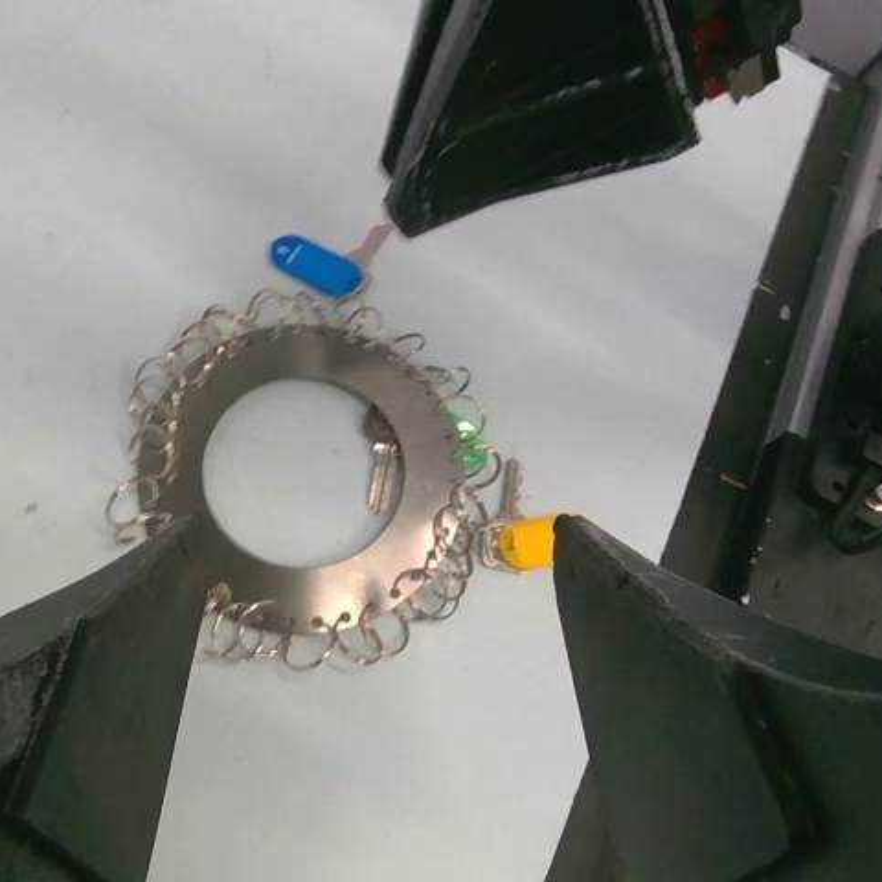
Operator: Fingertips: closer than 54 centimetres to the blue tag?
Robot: Yes
